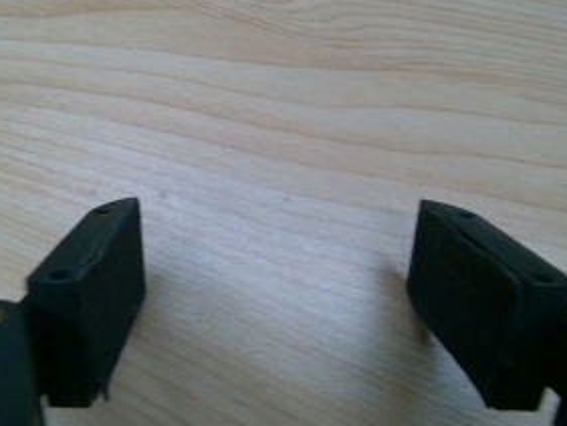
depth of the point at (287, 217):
11.5 centimeters
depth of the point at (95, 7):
15.0 centimeters
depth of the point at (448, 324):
8.2 centimeters
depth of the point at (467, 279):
7.7 centimeters
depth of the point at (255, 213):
11.5 centimeters
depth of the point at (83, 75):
13.4 centimeters
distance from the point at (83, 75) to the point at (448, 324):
12.4 centimeters
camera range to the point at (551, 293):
6.6 centimeters
